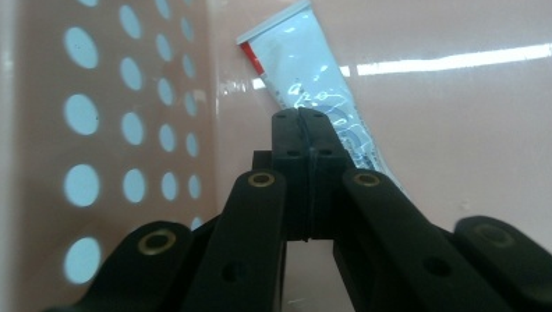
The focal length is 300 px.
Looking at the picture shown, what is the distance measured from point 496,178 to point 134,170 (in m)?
0.123

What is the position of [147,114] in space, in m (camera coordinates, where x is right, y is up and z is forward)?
(-0.037, 0.012, 0.088)

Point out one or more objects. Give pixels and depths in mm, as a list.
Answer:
- tube (314,99): 118 mm

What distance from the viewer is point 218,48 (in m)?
0.136

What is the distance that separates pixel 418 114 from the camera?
118 millimetres

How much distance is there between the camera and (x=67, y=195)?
2.41 inches

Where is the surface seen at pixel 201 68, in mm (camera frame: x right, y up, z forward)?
(-31, 36, 127)

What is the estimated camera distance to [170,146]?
3.89 inches

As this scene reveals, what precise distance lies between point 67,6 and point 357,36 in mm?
101

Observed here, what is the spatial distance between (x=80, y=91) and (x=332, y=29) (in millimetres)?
99

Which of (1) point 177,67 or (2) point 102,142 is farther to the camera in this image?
(1) point 177,67

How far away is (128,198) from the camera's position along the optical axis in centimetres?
7.8

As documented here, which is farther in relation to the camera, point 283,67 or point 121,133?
point 283,67

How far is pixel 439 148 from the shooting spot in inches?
4.52

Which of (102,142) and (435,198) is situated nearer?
(102,142)

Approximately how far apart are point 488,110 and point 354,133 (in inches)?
2.04

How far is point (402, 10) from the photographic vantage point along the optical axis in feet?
0.402

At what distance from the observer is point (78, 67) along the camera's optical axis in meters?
0.066
